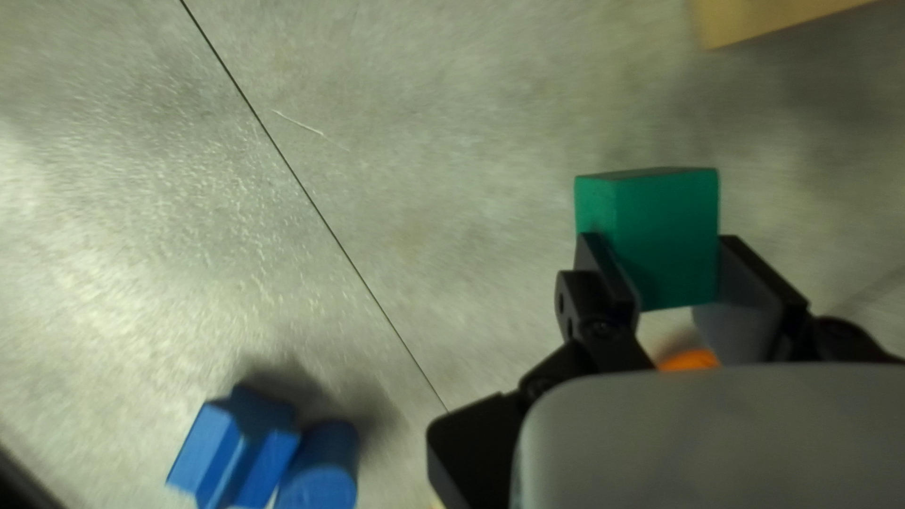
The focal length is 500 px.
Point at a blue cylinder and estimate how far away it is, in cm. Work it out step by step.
Position in the image: (325, 466)
Edge pixels: (290, 463), (357, 467)
Size in pixels = √((357 - 290)² + (467 - 463)²) = 67 px
Actual size ≈ 2.8 cm
Distance from the camera = focal length · actual size / size in pixels = 500 · 2.8 / 67 = 20.9 cm
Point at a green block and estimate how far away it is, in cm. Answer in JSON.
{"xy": [669, 232], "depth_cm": 14.0}
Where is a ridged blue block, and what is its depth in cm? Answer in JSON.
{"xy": [232, 452], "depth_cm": 19.7}
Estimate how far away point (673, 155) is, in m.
0.237
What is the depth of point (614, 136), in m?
0.230
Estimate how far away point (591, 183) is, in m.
0.158
